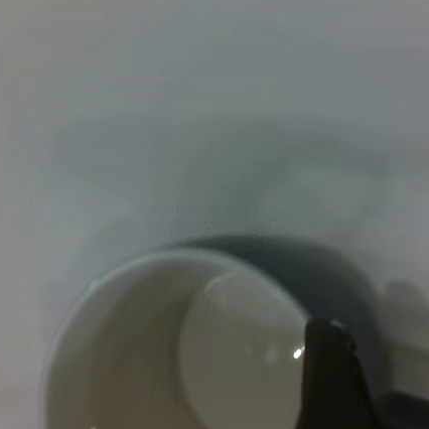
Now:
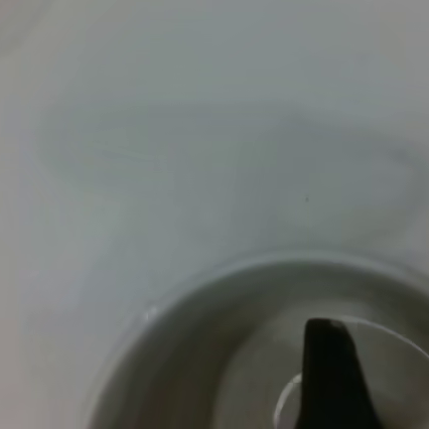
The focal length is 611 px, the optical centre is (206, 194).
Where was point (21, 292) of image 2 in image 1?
out of view
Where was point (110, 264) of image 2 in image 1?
out of view
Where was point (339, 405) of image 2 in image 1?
on the gripper
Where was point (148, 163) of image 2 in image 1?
out of view
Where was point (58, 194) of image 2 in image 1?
out of view
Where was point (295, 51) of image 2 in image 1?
out of view
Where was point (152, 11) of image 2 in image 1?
out of view
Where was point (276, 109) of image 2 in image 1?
out of view
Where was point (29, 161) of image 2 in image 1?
out of view
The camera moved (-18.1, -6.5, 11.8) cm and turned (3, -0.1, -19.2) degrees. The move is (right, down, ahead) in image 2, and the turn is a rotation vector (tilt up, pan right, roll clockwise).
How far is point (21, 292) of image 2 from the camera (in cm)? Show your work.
In image 1: out of view, so can't triangulate
Depth by eye: about 21.0 cm
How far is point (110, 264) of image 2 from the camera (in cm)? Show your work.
In image 1: out of view, so can't triangulate
Depth by eye: about 20.4 cm
